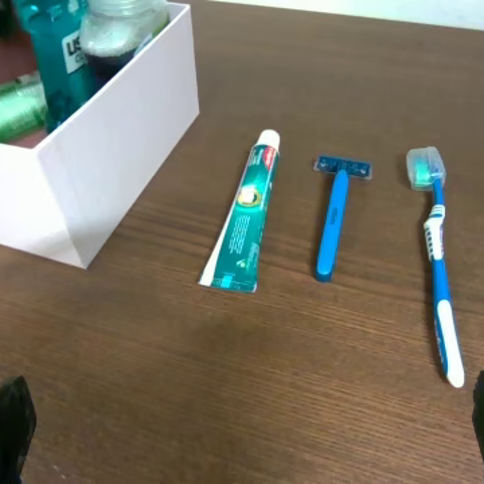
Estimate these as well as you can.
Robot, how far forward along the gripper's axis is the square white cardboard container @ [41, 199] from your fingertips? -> Around 14.9 centimeters forward.
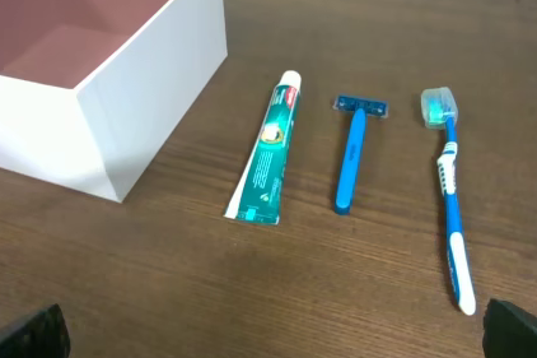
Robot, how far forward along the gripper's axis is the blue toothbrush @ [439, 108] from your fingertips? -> Around 24.8 centimeters forward.
